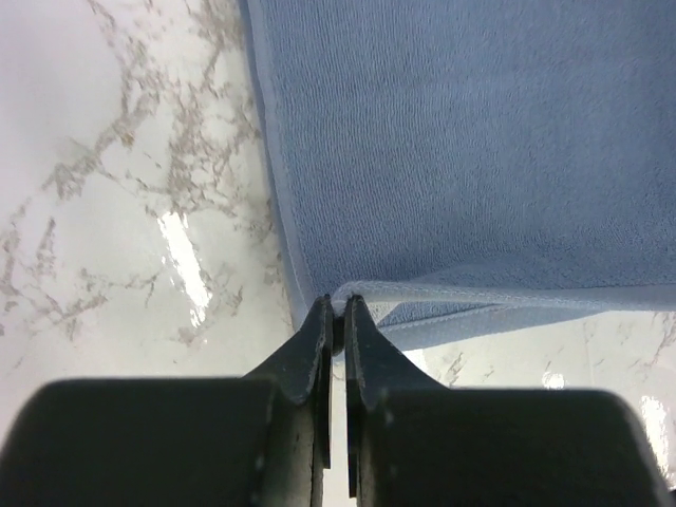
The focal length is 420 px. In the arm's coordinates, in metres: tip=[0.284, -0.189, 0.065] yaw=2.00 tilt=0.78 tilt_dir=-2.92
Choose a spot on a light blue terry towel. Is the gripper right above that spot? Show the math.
Light blue terry towel: at (472, 152)
Spot straight below the gripper: (321, 283)
Error right in the image ≈ 0.073 m
Error up in the image ≈ 0.060 m
Image right, in the arm's axes = (cos(yaw), sin(yaw)) = (cos(2.00), sin(2.00)) = (-0.416, 0.909)
Image up, in the arm's axes = (-sin(yaw), cos(yaw)) = (-0.909, -0.416)
Move = error right × image right + error up × image up = 0.073 × (-0.416, 0.909) + 0.060 × (-0.909, -0.416) = (-0.085, 0.041) m
Goal = tip + move = (0.284, -0.189) + (-0.085, 0.041) = (0.199, -0.148) m
Length of the move = √((-0.085)² + 0.041²) = 0.094 m
Lined up (within 0.02 m)? 0.094 ≥ 0.02, so no
